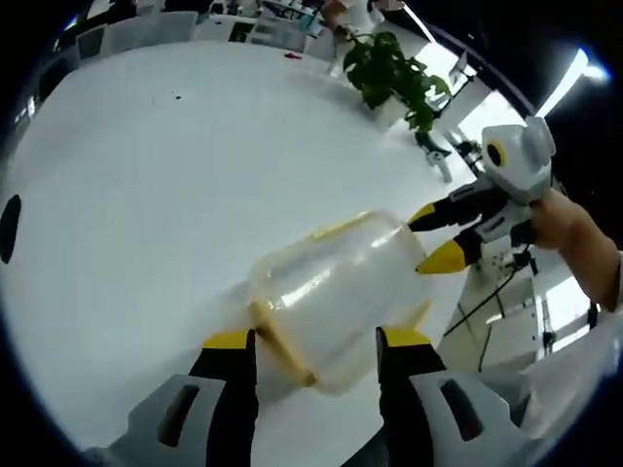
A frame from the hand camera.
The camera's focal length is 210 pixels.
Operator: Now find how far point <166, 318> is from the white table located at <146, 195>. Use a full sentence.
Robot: From the white table located at <146, 195> to point <166, 318> it is 5.3 inches.
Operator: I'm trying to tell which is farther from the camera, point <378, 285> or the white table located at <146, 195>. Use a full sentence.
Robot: Between point <378, 285> and the white table located at <146, 195>, the more distant from the lens is point <378, 285>.
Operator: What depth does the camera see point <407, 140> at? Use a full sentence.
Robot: The distance from the camera to point <407, 140> is 25.2 inches.
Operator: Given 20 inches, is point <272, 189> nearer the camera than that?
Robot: Yes
